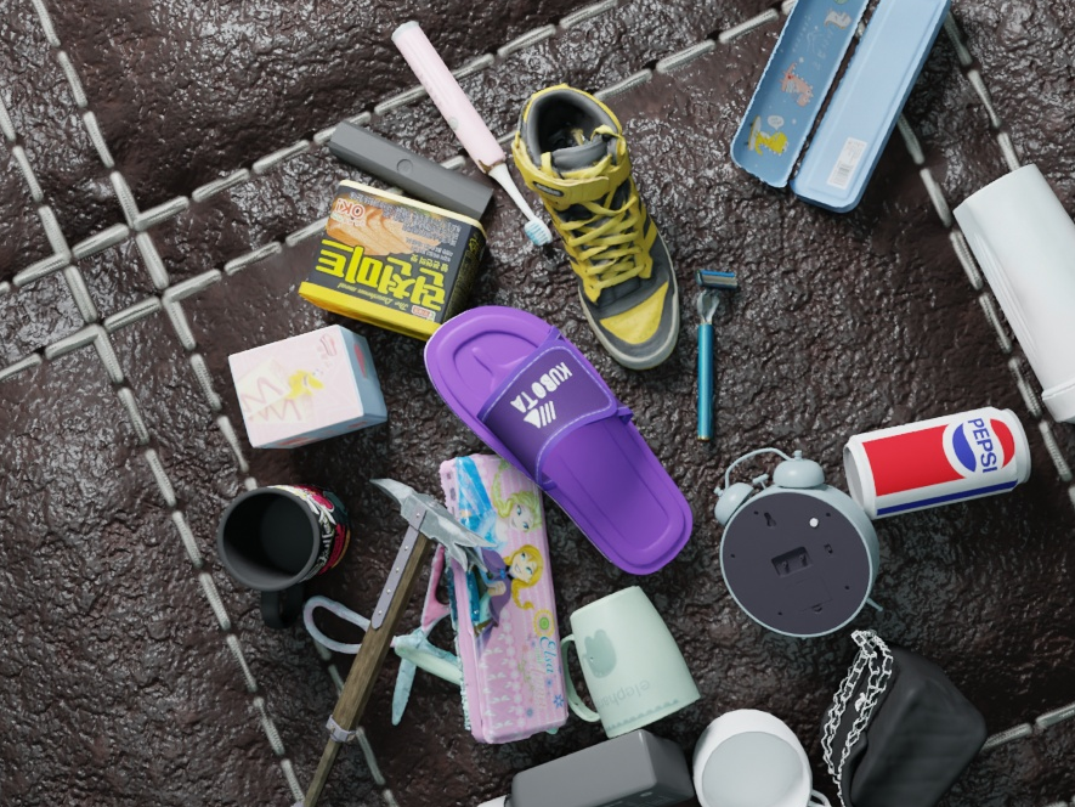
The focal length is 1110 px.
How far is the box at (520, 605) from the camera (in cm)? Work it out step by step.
Opposite edges: (485, 454), (518, 740)
Actual size across the line of sight ≈ 23.9 cm
Size in pixels = √((518 − 485)² + (740 − 454)²) = 288 px
Distance from the camera = focal length × actual size ÷ size in pixels = 1110 × 23.9 ÷ 288 = 92.1 cm
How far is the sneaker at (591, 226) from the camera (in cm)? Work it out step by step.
Opposite edges: (542, 89), (666, 360)
Actual size across the line of sight ≈ 23.9 cm
Size in pixels = √((666 − 542)² + (360 − 89)²) = 298 px
Distance from the camera = focal length × actual size ÷ size in pixels = 1110 × 23.9 ÷ 298 = 89.0 cm
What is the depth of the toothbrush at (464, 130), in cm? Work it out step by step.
Opposite edges: (400, 24), (547, 245)
Actual size across the line of sight ≈ 22.5 cm
Size in pixels = √((547 − 400)² + (245 − 24)²) = 265 px
Distance from the camera = focal length × actual size ÷ size in pixels = 1110 × 22.5 ÷ 265 = 94.2 cm
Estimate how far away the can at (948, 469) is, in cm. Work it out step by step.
Opposite edges: (846, 480), (1028, 442)
Actual size across the line of sight ≈ 15.1 cm
Size in pixels = √((1028 − 846)² + (480 − 442)²) = 186 px
Distance from the camera = focal length × actual size ÷ size in pixels = 1110 × 15.1 ÷ 186 = 90.1 cm
